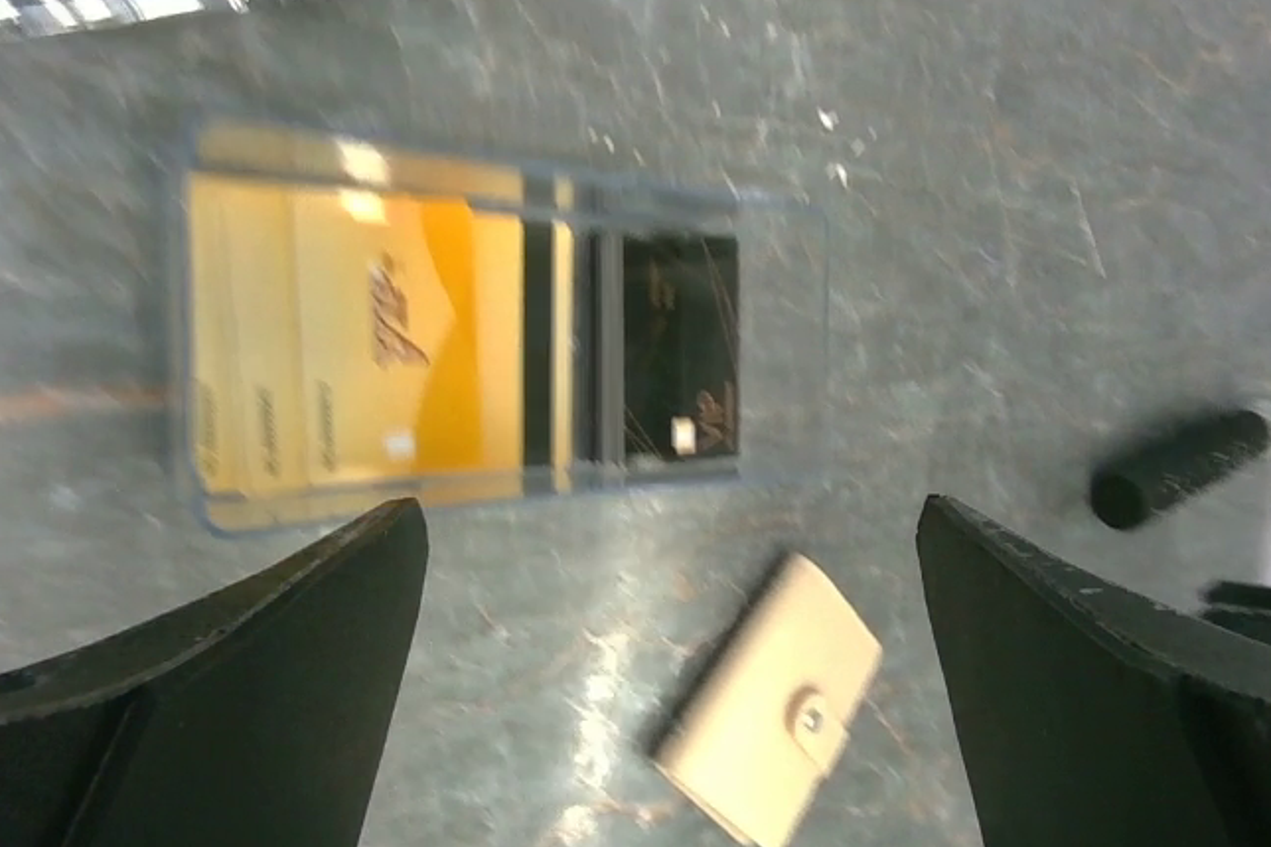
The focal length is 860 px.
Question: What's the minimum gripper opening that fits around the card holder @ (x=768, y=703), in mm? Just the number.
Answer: 106

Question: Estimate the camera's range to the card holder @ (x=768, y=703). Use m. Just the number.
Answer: 0.353

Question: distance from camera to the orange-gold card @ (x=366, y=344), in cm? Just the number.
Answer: 25.4

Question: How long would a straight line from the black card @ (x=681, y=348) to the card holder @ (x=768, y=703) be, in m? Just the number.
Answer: 0.153

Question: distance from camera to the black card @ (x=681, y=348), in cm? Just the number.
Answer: 31.4

